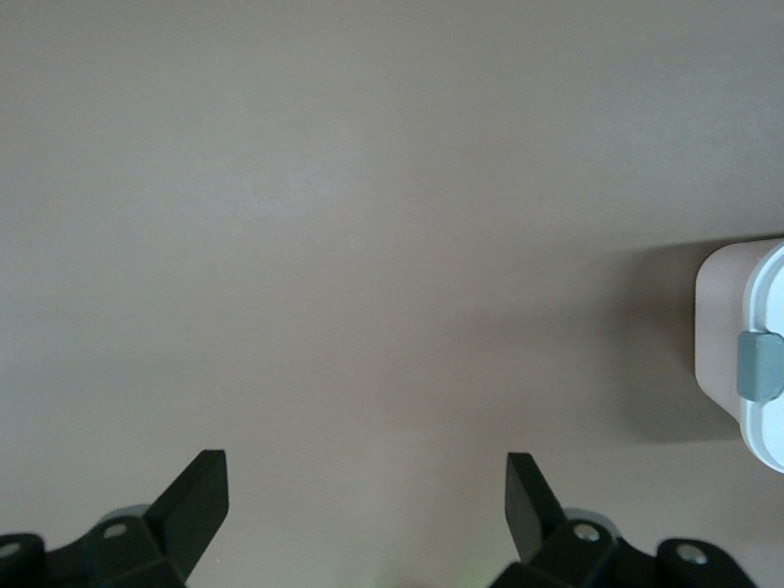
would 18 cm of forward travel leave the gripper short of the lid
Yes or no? yes
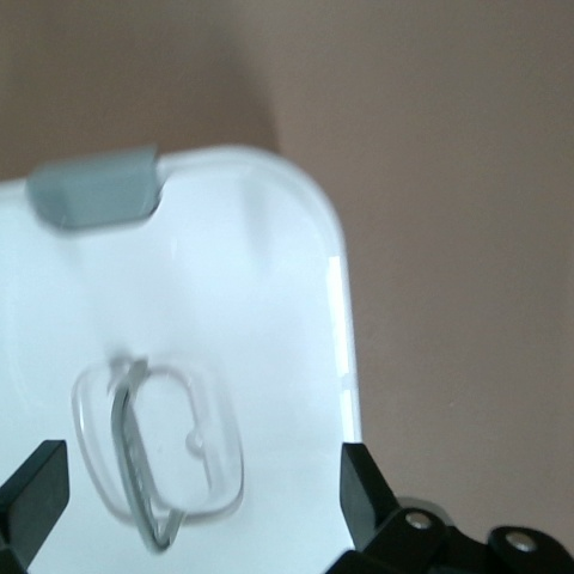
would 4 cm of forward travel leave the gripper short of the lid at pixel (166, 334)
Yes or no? yes
